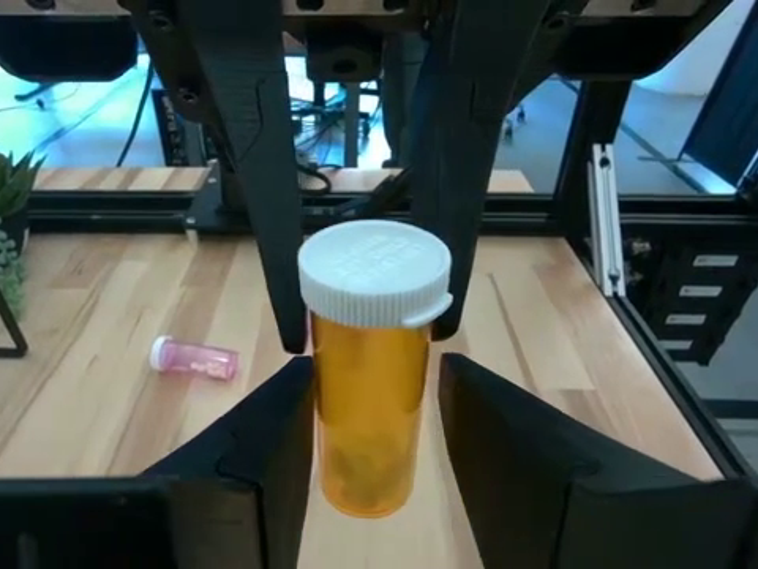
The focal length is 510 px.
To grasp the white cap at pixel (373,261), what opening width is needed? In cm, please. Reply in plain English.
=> It measures about 2.4 cm.
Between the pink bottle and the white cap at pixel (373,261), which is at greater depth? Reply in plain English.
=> I'd go with the pink bottle.
